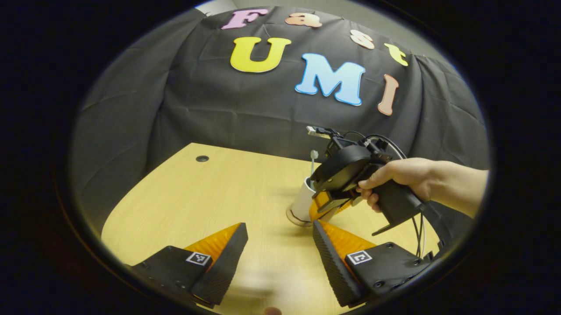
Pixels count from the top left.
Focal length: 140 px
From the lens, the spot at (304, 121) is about 29.6 inches away.
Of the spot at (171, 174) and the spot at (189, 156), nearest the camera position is the spot at (171, 174).
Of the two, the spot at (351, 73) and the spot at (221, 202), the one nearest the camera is the spot at (221, 202).
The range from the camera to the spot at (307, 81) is 25.5 inches.
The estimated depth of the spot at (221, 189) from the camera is 16.2 inches.
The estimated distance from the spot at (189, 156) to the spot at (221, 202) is 14.5 inches.
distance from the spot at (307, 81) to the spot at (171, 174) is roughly 32.7 inches
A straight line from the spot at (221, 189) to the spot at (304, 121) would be 23.2 inches long.
